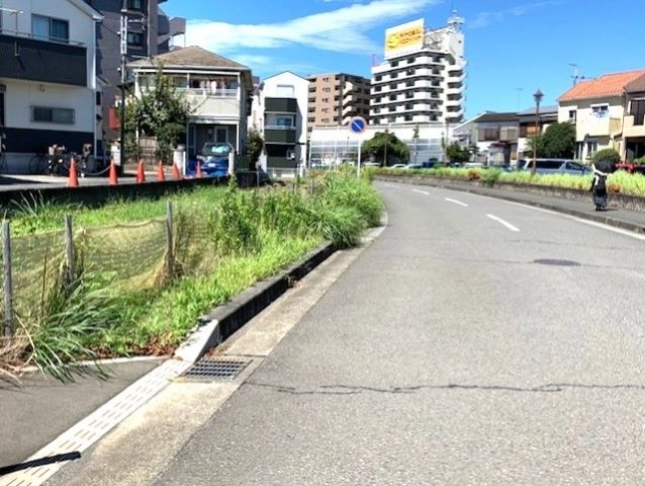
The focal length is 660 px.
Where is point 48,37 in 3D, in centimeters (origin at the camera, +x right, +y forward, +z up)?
(-1273, 3067, 950)

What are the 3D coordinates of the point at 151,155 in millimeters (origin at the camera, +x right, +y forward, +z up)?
(-10365, 40000, 5289)

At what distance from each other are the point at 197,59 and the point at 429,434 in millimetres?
45629

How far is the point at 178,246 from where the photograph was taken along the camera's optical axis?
8086mm

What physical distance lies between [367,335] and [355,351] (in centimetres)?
59

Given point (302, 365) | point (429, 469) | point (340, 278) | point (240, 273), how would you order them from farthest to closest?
point (340, 278) > point (240, 273) > point (302, 365) > point (429, 469)

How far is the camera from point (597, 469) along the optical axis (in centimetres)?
364

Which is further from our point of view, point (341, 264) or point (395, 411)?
point (341, 264)

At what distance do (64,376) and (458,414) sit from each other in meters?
2.87

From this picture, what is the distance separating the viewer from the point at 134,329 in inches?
231

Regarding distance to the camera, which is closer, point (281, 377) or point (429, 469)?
point (429, 469)

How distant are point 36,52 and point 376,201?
19739 millimetres

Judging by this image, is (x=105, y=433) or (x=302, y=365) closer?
(x=105, y=433)

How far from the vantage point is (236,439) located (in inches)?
159

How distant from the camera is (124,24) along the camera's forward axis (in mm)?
40000

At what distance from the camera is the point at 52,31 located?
31.0m

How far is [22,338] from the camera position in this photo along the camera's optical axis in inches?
199

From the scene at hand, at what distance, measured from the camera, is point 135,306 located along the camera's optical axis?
6.55 metres

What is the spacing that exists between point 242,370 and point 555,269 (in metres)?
6.64

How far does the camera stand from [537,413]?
4449 millimetres

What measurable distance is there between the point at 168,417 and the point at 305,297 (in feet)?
13.8

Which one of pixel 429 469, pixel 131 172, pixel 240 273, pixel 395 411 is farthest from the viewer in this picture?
pixel 131 172

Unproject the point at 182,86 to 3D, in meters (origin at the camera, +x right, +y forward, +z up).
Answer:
(-9.51, 44.91, 10.61)
